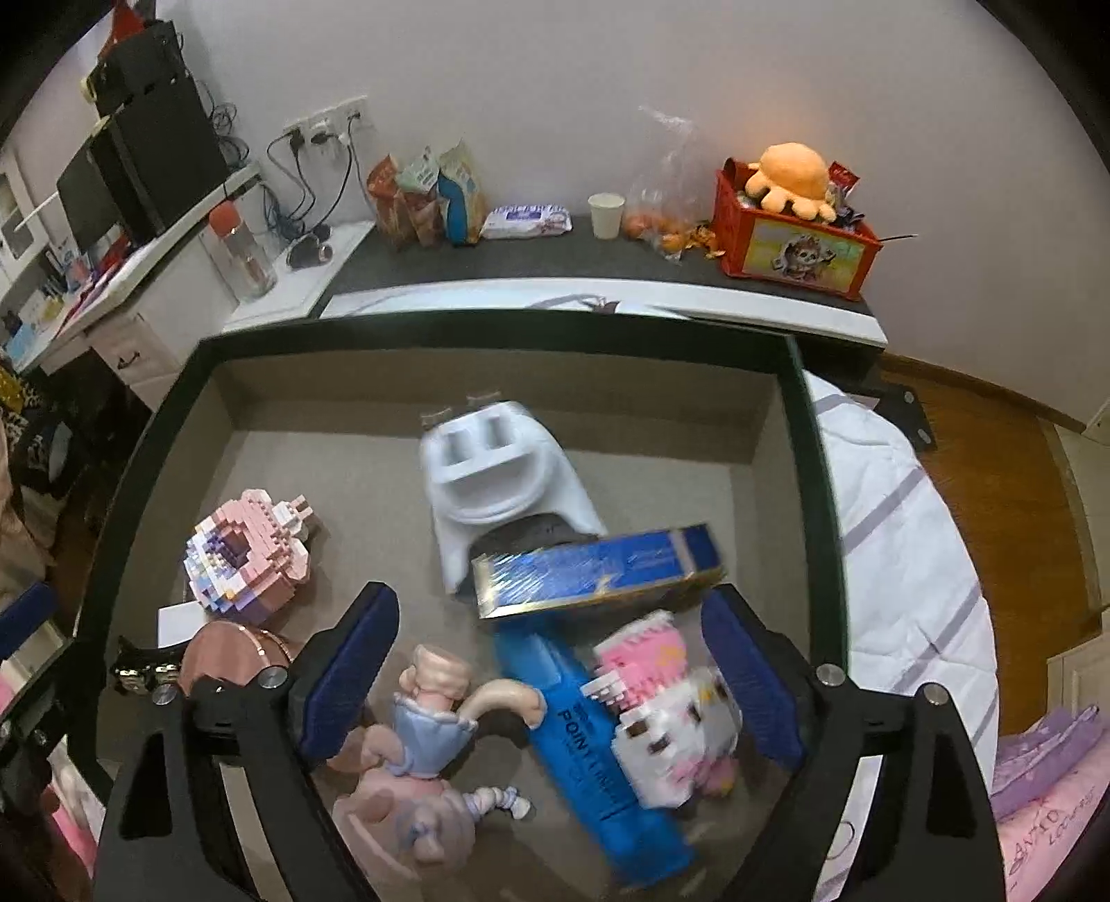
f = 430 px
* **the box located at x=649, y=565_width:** 0.019 m
